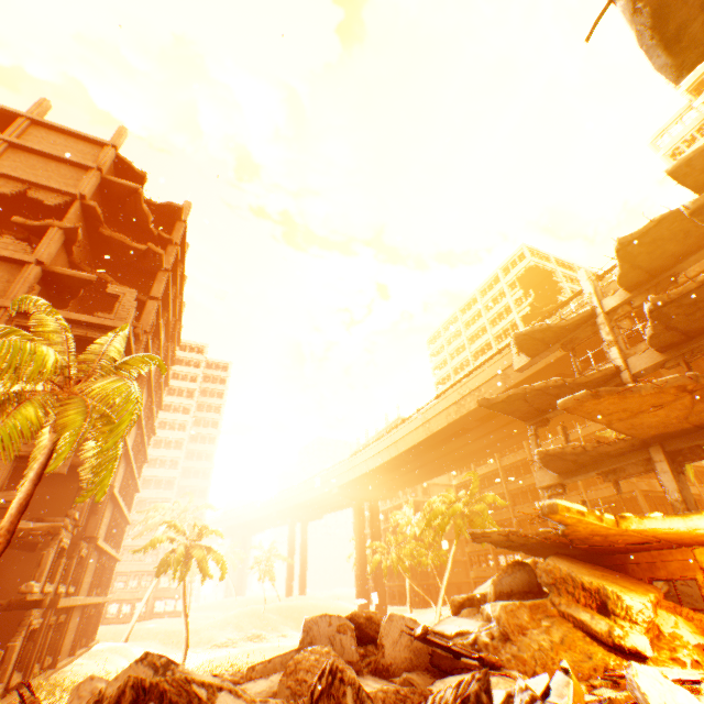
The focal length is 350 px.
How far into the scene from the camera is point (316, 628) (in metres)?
9.43

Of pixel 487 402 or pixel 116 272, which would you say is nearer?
pixel 487 402

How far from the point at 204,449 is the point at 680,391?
6477 centimetres

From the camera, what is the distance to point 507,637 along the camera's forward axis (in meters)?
9.34

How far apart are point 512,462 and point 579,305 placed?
27.5 metres

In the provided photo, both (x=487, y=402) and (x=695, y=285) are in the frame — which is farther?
(x=487, y=402)

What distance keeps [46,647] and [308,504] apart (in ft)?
176

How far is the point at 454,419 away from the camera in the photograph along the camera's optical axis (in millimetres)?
34312

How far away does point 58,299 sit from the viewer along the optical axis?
70.4 feet

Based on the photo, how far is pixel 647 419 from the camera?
10.6 m

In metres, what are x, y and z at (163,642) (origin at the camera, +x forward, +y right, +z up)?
(38.66, -20.72, -31.95)

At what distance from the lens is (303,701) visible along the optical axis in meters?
4.18

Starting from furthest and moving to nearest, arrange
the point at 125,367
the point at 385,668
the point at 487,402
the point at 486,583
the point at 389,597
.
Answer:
the point at 389,597 > the point at 486,583 > the point at 487,402 > the point at 125,367 > the point at 385,668

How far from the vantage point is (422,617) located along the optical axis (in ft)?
147

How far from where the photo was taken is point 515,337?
17.1 metres

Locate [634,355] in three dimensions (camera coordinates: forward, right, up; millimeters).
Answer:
(13336, 10690, -146)

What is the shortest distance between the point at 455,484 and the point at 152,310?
47.5 m

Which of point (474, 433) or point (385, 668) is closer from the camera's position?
point (385, 668)

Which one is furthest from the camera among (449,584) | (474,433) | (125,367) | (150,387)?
(449,584)

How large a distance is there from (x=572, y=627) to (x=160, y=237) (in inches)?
1327

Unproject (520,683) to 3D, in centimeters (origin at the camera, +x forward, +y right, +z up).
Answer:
(270, 129, -254)

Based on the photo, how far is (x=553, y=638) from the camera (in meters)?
9.22

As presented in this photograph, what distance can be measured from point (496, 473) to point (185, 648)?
39227mm
